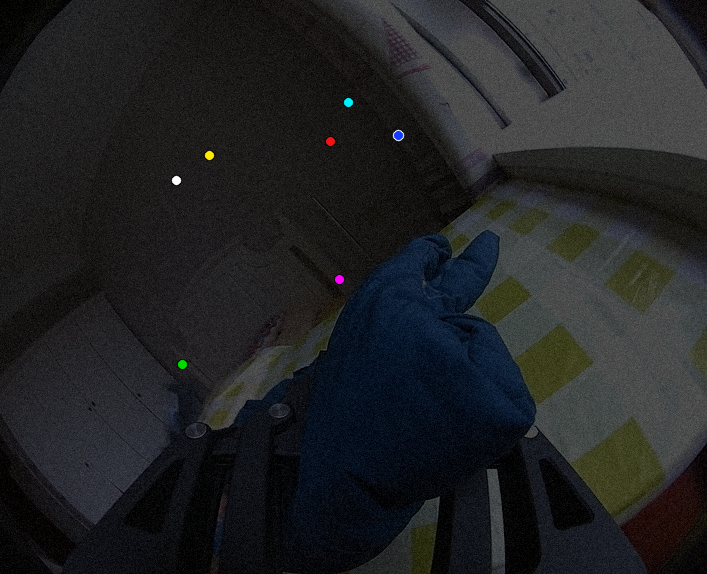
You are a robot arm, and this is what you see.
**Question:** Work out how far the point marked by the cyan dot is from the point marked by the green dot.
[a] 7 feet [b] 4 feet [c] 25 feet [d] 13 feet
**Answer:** a

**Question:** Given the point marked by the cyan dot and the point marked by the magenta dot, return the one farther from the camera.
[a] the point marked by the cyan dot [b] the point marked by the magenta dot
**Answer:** b

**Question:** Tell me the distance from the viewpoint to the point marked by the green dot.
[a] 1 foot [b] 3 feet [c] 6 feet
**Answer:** c

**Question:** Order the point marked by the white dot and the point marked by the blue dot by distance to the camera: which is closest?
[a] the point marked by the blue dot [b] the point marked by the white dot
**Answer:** a

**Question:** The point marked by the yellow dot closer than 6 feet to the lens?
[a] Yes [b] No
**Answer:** a

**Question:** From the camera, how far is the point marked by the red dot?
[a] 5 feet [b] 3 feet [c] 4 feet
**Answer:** c

